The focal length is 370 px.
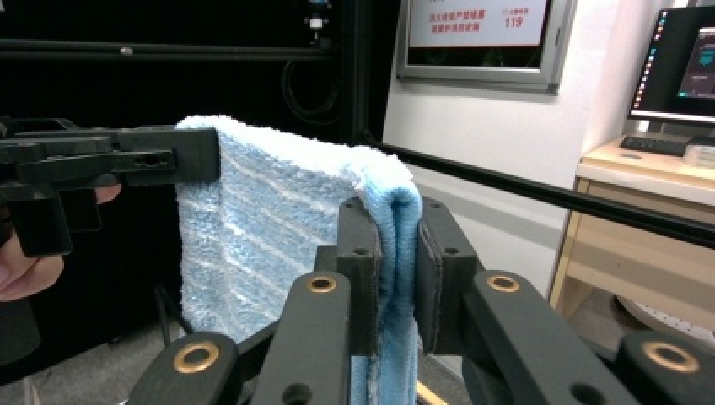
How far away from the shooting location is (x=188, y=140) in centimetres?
16.4

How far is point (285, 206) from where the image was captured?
15.2 cm

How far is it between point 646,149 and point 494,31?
60.4 centimetres

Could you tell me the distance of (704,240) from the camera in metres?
0.698

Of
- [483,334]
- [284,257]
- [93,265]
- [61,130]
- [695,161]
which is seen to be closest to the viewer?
[483,334]

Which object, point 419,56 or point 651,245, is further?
point 419,56

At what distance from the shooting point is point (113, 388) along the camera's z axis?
3.856 ft

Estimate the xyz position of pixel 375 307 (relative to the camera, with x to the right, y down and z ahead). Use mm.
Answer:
(4, 23, 79)

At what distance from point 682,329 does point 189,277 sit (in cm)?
174.1

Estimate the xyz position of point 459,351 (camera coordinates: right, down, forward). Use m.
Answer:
(0.023, 0.033, 0.081)

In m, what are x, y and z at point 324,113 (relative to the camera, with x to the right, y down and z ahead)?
(-0.123, -0.339, 1.409)

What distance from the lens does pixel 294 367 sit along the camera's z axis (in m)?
0.049

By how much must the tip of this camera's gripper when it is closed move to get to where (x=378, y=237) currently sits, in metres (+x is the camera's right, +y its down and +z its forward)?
(-0.004, 0.002, -0.024)

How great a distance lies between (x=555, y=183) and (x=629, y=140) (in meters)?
0.300

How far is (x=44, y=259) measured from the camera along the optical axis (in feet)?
0.588

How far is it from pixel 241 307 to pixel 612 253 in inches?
50.63

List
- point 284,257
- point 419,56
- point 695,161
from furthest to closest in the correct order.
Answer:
point 419,56
point 695,161
point 284,257

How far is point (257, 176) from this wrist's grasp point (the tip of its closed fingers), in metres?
0.076

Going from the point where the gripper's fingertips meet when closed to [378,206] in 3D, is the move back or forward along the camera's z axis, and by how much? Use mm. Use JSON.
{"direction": "back", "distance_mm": 20}

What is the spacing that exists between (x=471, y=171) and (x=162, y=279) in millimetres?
1102

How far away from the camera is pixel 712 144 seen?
3.855ft

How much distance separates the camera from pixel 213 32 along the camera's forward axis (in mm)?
1055

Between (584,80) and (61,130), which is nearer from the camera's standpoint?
(61,130)

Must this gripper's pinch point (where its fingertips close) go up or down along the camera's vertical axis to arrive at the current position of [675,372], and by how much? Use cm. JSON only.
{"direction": "down", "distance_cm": 1.6}

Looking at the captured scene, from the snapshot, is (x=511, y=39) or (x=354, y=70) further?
(x=354, y=70)

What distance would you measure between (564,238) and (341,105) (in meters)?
0.894

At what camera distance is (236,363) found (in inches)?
2.16
